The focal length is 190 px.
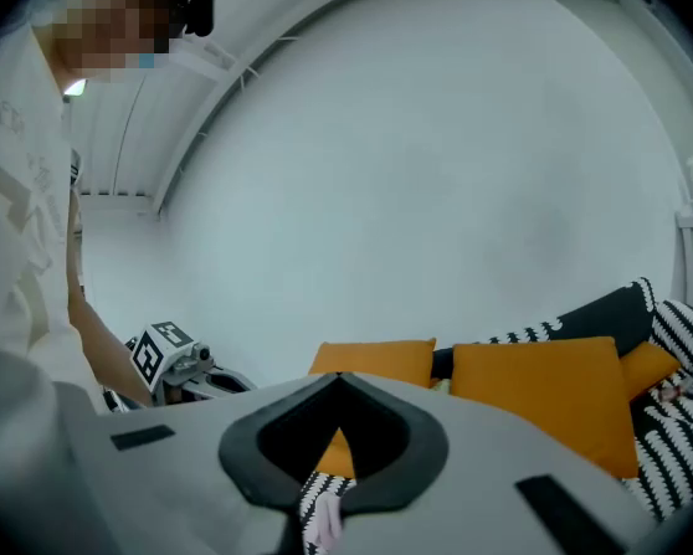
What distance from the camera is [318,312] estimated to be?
0.847m

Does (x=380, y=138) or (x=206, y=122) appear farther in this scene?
(x=206, y=122)

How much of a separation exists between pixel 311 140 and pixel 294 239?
487mm

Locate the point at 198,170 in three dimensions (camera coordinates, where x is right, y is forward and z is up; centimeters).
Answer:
(-116.6, 112.6, 84.0)

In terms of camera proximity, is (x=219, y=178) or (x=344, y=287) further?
(x=219, y=178)

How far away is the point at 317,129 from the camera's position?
2.472 ft

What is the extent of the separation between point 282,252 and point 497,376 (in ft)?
3.108

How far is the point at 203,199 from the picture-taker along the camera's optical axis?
3.668 ft

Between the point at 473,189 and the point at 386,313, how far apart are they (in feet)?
1.803

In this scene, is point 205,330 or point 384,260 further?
point 205,330

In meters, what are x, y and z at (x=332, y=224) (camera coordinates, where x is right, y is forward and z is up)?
(-0.061, 0.781, 0.227)

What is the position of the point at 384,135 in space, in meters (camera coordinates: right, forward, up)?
(0.152, 0.635, 0.561)

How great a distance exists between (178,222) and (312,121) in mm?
1381

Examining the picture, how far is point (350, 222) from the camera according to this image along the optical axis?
0.745 m

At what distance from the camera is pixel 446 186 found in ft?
1.883

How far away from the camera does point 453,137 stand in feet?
1.736

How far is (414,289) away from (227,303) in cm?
106.3

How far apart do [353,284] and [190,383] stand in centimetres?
63.8

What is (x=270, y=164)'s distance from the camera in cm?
88.9

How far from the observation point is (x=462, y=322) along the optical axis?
1.979 ft

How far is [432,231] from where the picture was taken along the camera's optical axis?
2.022ft

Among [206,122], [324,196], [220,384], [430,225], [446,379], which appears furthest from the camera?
[206,122]

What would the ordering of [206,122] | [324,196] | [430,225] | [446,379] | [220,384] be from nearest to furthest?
[220,384]
[446,379]
[430,225]
[324,196]
[206,122]
